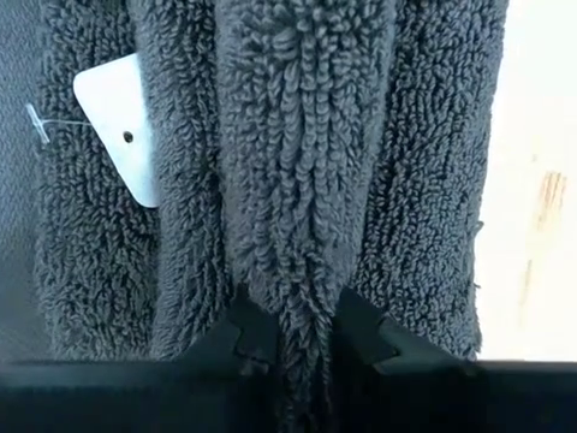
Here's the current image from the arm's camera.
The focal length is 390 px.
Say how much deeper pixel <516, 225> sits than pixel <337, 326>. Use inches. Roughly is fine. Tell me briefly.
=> Looks like 4 inches.
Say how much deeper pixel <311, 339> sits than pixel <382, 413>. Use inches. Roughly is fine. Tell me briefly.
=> Looks like 1 inch.
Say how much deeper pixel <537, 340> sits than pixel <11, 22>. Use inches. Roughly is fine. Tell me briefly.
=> Looks like 4 inches.
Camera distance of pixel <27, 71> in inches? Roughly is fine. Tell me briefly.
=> It's about 4 inches away.
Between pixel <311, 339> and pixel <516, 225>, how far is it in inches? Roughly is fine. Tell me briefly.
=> Estimated: 6 inches.
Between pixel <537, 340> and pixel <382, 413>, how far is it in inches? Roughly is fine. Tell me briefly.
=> Just about 7 inches.
